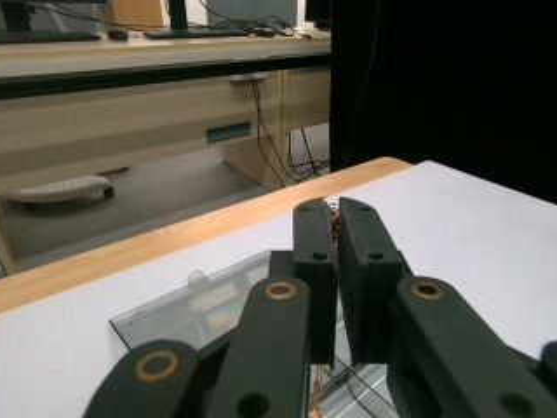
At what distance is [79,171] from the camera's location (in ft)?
4.33

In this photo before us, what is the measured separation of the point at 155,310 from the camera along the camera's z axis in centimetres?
36.2

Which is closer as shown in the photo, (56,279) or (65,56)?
(56,279)

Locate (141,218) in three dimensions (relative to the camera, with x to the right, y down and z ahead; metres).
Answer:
(-0.610, 0.042, 1.715)

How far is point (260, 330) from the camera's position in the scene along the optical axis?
0.06 m

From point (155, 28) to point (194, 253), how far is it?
4.808ft

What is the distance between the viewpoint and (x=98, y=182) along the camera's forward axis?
180.8 cm

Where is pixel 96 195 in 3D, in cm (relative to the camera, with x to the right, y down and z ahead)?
(-90.2, -6.5, 190.8)

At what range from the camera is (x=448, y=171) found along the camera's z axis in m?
0.66

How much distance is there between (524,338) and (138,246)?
1.437ft

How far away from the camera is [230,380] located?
51mm

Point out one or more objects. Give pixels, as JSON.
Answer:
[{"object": "thin coppery chain", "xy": [333, 225]}]

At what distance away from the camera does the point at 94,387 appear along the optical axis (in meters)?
0.29

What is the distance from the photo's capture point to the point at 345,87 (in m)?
1.46

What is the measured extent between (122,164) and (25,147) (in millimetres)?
299

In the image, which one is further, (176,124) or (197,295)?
(176,124)

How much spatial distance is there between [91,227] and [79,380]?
1509mm
